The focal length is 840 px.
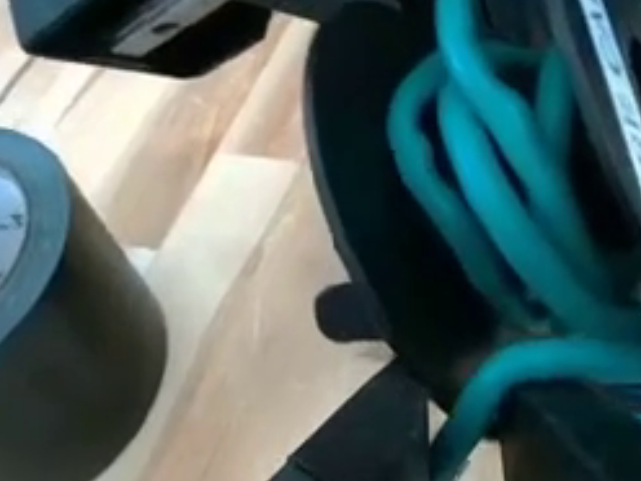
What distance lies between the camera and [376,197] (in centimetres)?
10.4

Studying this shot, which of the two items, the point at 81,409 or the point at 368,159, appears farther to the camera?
the point at 81,409

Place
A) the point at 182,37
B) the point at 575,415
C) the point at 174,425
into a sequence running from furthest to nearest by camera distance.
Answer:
the point at 174,425
the point at 182,37
the point at 575,415

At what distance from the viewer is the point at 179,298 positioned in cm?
31.1

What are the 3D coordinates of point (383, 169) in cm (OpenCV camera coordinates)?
(0.8, -0.9, 10.7)

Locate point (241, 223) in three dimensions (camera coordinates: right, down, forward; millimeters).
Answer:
(-30, -6, 327)

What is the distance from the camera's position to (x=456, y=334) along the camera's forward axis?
4.06 inches

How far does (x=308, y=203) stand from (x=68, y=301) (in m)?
0.11

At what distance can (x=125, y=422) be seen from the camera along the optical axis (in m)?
0.28

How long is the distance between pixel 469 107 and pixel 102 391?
0.624 ft

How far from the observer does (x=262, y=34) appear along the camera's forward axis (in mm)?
223

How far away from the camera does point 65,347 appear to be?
0.24 metres

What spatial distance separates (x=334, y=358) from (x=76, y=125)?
0.18m

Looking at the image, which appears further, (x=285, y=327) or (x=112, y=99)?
(x=112, y=99)

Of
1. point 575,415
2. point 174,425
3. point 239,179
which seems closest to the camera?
point 575,415

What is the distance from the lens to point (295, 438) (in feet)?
0.87

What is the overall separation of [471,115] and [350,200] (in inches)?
0.73

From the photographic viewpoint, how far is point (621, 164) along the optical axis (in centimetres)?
9.0

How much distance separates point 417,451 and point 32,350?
174mm

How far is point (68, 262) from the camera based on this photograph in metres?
0.24

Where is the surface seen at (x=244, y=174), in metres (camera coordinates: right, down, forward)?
(-0.030, -0.027, 0.343)

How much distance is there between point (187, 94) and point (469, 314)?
0.978 ft
